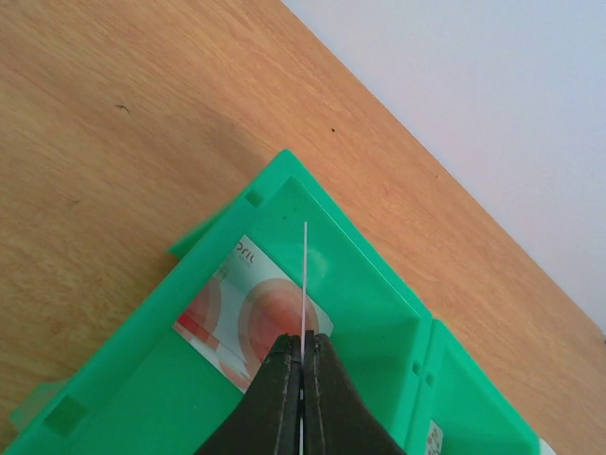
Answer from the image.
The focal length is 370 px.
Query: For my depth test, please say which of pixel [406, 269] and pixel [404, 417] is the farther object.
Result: pixel [406, 269]
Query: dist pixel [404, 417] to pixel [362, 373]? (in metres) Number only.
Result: 0.03
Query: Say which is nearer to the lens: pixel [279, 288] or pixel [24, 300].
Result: pixel [24, 300]
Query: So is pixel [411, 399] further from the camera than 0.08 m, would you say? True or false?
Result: True.
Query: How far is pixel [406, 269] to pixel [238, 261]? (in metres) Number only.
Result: 0.19
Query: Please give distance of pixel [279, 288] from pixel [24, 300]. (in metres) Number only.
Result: 0.12
